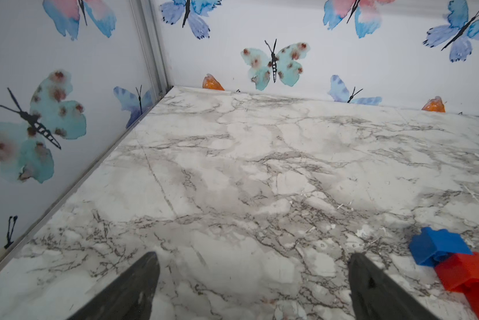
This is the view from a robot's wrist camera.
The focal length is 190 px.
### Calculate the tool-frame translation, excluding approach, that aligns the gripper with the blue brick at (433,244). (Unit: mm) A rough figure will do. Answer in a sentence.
It's 170mm right and 67mm down in the gripper's frame.

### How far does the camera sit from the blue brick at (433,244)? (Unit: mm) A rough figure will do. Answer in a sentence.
It's 181mm away.

